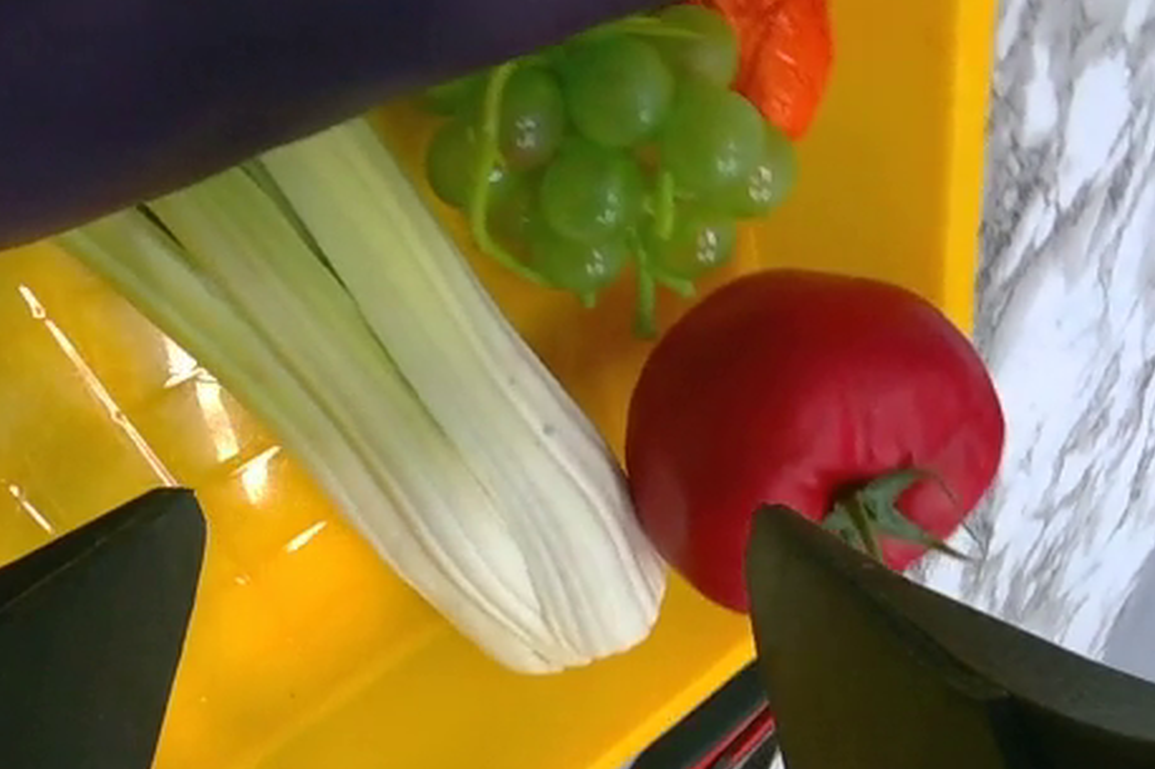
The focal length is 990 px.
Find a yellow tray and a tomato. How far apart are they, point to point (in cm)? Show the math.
Yellow tray: pixel (351, 765), depth ≈ 25.8 cm
Tomato: pixel (815, 394), depth ≈ 19.5 cm
Gap across the image ≈ 14.0 cm
Depth gap = 25.8 − 19.5 = 6.3 cm
Straight-line distance = √(gap across the image² + depth gap²) = √(14.0² + 6.3²) = 15.4 cm
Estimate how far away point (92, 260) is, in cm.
16.1
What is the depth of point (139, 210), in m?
0.157
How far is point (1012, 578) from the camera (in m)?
0.543
